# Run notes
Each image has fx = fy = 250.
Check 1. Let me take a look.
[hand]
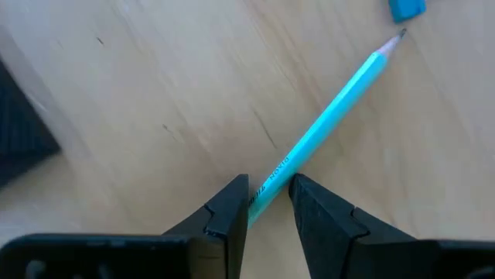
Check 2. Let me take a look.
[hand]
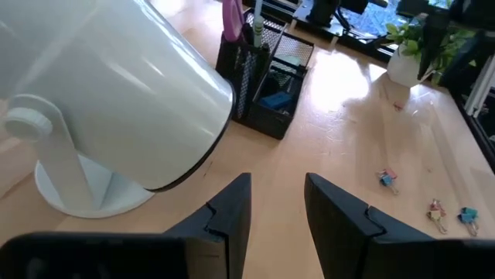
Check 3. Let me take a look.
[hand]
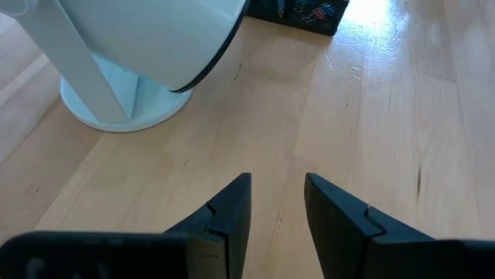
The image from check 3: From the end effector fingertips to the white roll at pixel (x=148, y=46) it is 9.5 cm.
